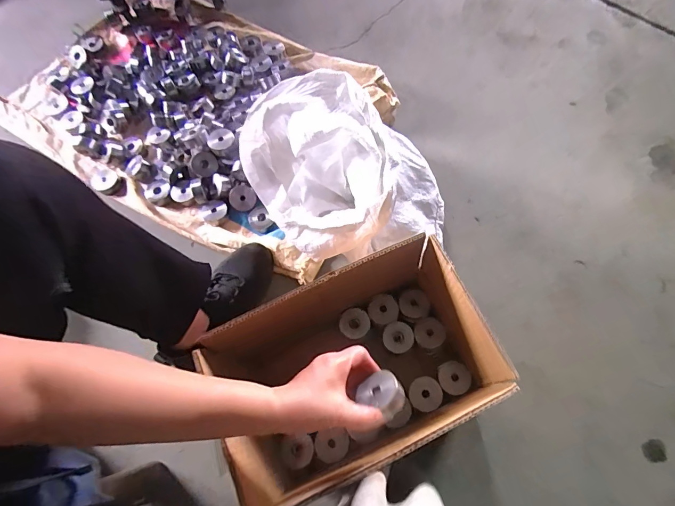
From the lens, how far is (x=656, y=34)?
0.856 m

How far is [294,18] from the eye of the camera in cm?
103.8

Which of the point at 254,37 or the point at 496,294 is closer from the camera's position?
the point at 496,294

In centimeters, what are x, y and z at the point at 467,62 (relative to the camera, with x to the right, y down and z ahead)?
(29.9, -43.6, 84.4)

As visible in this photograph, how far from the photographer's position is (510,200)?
712 mm

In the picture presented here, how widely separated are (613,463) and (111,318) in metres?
0.755

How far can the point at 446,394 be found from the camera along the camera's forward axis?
0.537m

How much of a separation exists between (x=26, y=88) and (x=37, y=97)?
6.0 centimetres

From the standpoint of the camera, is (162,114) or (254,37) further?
(254,37)

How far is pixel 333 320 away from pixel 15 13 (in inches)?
45.23

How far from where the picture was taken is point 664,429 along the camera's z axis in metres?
0.557

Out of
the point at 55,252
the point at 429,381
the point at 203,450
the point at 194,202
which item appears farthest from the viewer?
the point at 194,202

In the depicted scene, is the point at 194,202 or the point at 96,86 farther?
the point at 96,86

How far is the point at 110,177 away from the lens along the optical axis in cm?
82.3

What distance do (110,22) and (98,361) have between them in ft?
3.250

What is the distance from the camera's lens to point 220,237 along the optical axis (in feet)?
2.449

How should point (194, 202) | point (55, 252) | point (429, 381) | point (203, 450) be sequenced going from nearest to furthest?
point (55, 252) → point (429, 381) → point (203, 450) → point (194, 202)

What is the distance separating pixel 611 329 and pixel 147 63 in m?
1.099

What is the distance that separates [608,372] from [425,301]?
337mm

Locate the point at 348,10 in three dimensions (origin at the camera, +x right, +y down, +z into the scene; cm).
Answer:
(3.3, -65.3, 102.2)

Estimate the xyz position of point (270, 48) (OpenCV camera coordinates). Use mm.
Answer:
(-151, -477, 903)

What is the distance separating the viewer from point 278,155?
62.9 cm

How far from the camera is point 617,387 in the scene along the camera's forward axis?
0.588m
